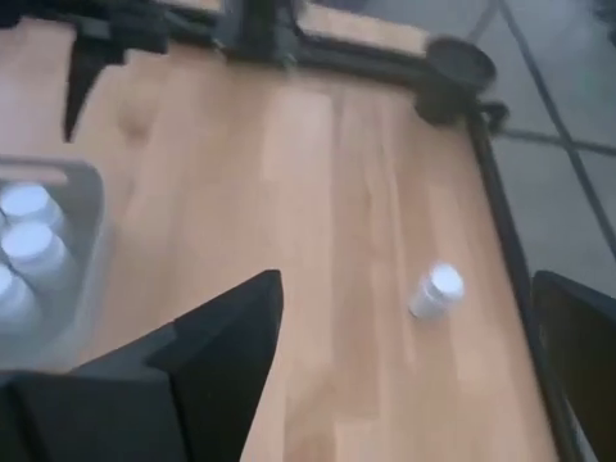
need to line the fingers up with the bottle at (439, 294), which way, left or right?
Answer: Right
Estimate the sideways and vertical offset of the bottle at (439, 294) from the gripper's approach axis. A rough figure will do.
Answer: Right by 0.07m, down by 0.17m
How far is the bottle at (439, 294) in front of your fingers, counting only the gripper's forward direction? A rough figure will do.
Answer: 0.29m
